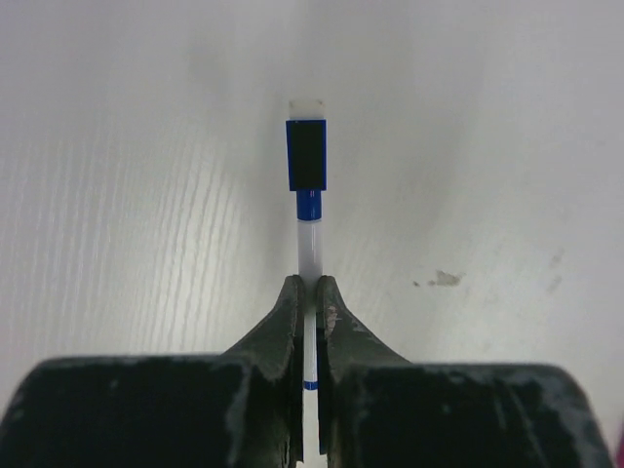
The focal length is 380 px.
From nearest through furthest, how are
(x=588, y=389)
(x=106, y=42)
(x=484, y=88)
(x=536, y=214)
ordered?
(x=106, y=42) < (x=484, y=88) < (x=536, y=214) < (x=588, y=389)

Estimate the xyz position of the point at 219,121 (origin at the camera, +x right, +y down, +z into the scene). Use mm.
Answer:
(-43, -49, 167)

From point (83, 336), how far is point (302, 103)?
0.504ft

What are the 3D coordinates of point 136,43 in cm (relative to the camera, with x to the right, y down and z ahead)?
(-7.5, -7.8, 15.5)

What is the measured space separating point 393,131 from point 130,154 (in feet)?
0.391

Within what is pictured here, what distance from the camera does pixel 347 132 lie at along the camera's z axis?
175 millimetres

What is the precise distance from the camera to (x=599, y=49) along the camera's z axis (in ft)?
0.592

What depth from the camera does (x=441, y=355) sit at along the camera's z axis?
21.4 centimetres

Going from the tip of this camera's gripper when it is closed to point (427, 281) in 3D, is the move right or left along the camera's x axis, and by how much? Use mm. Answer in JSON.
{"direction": "right", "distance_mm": 60}

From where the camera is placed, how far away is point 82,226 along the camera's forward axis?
171 millimetres

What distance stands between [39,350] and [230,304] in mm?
95

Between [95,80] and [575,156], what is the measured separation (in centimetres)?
23.0

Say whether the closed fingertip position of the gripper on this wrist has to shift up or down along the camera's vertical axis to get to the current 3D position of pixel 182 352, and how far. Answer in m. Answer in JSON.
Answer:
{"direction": "down", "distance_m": 0.042}

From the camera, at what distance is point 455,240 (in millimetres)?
197

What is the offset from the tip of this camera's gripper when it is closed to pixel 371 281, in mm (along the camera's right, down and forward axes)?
(30, 6, 47)

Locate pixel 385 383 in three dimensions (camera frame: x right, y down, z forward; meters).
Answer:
(0.006, 0.013, 0.033)

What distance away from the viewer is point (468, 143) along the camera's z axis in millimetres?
184

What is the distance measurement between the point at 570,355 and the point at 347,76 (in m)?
0.208

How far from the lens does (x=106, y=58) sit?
0.508ft

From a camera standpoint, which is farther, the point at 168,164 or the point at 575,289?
the point at 575,289

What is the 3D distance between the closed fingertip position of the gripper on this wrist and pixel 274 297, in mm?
49

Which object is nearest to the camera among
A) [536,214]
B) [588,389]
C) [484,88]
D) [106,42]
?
[106,42]

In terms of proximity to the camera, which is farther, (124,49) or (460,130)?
(460,130)

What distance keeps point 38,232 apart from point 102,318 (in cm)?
4.9

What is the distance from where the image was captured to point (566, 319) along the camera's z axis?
0.720 ft

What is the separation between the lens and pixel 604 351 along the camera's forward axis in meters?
0.230

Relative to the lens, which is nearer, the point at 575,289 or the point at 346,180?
the point at 346,180
